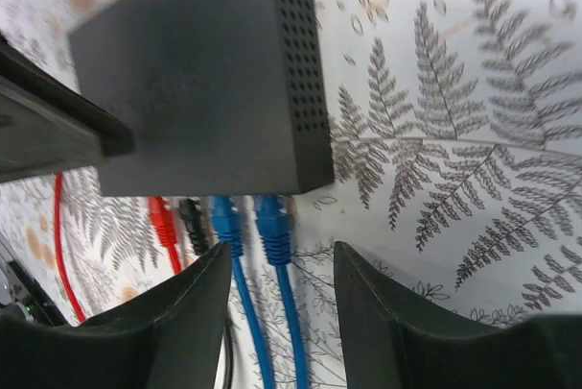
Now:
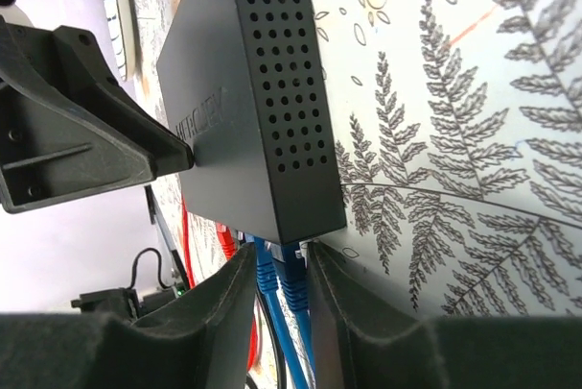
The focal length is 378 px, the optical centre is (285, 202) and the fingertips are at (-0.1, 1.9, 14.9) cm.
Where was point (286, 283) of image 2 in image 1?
[271, 239]
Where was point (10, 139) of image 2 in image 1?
out of view
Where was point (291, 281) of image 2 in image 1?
[277, 236]
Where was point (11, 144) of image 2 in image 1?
out of view
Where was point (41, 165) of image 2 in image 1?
out of view
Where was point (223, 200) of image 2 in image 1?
[183, 174]
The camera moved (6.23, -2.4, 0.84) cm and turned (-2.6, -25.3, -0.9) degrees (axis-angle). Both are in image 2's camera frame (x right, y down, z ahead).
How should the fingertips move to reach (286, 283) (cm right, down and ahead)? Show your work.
Same point in image 1: (271, 239)
Lens distortion: small
Without the rotation = (271, 239) rotated by (2.6, 25.3, 0.9) degrees = (446, 225)
Shift in x = 446 - 286 = 160 px
Pixels from centre = 446 - 285 = 161 px
Depth = (focal length * move right - pixels from centre * move ahead) / shift = (378 * 6.23 - 161 * 0.84) / 160 = (2354.94 - 135.24) / 160 = 2219.7 / 160 = 13.9 cm
Right of the camera = (x - centre x) * depth / focal length = (286 - 285) * 13.9 / 378 = 0.0 cm
Down from the camera = (y - centre y) * depth / focal length = (283 - 202) * 13.9 / 378 = 3.0 cm
Offset = (right, down, depth) - fingertips = (0.0, 3.0, 13.9) - (-0.1, 1.9, 14.9) = (0.1, 1.1, -1.0) cm
Would closing now pinch that exact spot? yes
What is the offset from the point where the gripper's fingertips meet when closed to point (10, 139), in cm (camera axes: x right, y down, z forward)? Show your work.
Same point in image 1: out of view, so can't triangulate
Depth by eye: about 18.9 cm
Right of the camera: about -14.0 cm
Down from the camera: about -3.2 cm
Offset = (right, down, depth) - fingertips = (-14.0, -3.2, 18.9) - (-0.1, 1.9, 14.9) = (-13.9, -5.1, 4.0) cm
Would closing now pinch that exact spot? no
